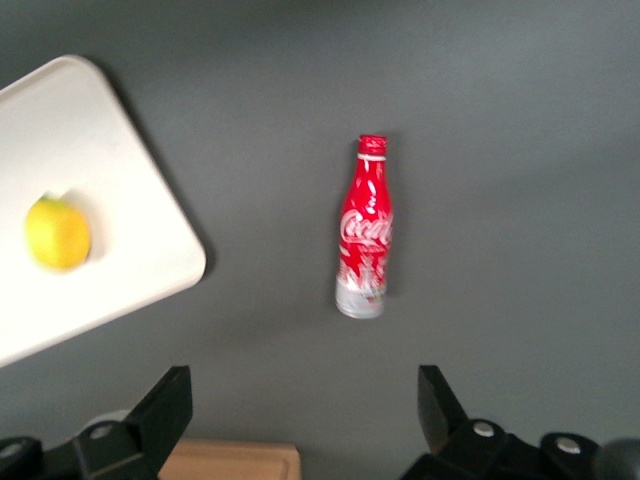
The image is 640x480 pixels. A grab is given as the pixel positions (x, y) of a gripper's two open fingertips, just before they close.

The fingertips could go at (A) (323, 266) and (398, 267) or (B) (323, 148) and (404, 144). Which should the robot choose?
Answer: A

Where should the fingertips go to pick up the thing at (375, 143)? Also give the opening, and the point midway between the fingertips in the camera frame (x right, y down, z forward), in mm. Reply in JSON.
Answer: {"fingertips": [[330, 224], [399, 228]], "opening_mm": 72, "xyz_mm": [42, -15, 406]}

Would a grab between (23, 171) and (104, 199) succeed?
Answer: No

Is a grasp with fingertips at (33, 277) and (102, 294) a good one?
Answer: No

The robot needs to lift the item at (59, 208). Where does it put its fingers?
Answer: [[23, 221], [102, 242]]

